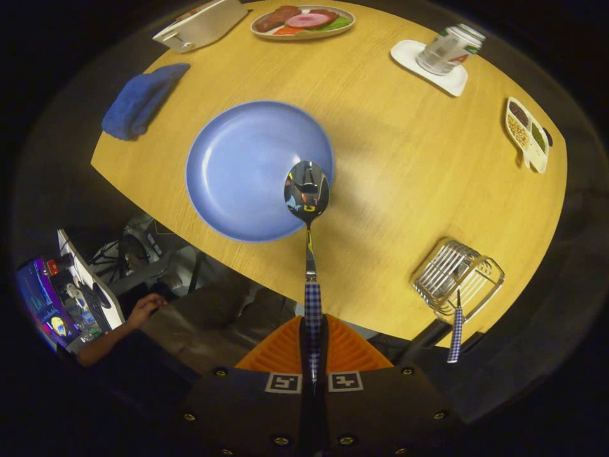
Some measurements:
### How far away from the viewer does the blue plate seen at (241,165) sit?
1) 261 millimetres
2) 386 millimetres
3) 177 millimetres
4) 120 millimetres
1)

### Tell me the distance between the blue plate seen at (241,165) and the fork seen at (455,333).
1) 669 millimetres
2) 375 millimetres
2)

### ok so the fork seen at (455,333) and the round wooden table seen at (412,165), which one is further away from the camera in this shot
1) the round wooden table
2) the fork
1)

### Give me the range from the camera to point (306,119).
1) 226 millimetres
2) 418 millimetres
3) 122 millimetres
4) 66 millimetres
1)

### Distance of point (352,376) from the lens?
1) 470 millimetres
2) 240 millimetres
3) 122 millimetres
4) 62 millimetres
4)

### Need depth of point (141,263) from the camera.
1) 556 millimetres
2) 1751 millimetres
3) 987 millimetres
3)

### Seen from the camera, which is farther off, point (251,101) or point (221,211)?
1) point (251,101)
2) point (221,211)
2)

